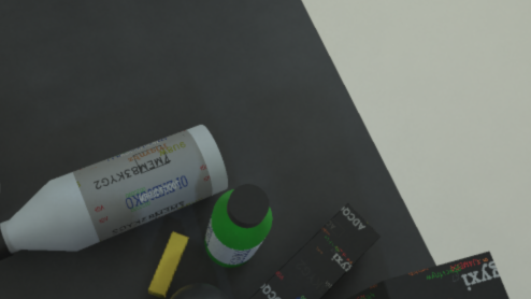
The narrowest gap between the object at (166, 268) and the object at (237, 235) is 0.6 inches.
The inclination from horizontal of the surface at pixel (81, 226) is 43 degrees.
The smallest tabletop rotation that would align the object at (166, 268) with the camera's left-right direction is 71 degrees.
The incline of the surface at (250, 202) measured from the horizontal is 0 degrees.
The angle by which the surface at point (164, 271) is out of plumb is 90 degrees.
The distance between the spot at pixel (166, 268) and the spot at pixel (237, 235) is 3.7 inches.
